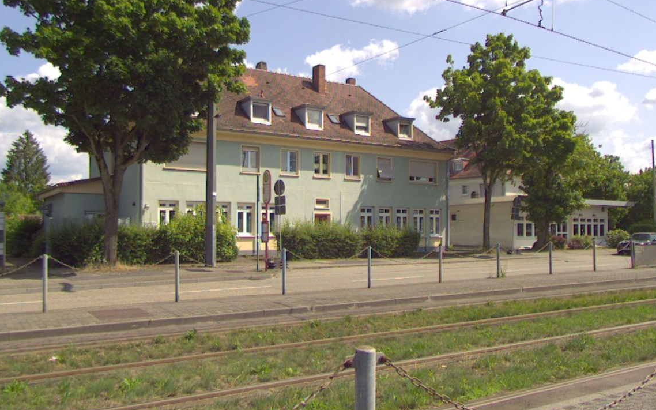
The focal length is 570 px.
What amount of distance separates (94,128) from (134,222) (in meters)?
7.54

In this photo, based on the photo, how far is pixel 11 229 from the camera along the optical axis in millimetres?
31661

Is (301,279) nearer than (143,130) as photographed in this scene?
Yes

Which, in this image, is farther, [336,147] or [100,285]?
[336,147]

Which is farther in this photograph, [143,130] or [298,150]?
[298,150]

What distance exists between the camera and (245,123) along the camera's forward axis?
2951cm

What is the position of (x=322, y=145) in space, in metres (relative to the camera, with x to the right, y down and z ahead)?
(-0.34, -3.22, 32.30)

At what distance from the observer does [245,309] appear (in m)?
9.61

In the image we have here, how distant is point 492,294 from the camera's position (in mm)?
12760

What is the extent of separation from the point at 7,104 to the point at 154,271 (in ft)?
22.5

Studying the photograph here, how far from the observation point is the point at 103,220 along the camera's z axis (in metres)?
19.0

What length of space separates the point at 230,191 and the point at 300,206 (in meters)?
4.30

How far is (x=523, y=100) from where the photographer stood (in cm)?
3473

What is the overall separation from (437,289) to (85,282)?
9.86 meters

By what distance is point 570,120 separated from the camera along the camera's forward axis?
3542 cm

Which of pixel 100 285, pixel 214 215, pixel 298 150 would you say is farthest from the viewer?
pixel 298 150

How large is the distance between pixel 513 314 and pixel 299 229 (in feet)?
56.7

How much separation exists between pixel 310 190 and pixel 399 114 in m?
8.79

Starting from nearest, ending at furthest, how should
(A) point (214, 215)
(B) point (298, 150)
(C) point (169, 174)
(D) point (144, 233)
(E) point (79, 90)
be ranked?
(E) point (79, 90)
(D) point (144, 233)
(A) point (214, 215)
(C) point (169, 174)
(B) point (298, 150)

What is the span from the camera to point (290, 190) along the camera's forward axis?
3097 cm

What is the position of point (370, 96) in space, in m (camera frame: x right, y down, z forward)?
(2.86, -7.20, 39.78)

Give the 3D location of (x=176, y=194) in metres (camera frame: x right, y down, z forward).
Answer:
(-7.43, -0.48, 27.16)

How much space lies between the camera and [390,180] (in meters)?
35.2
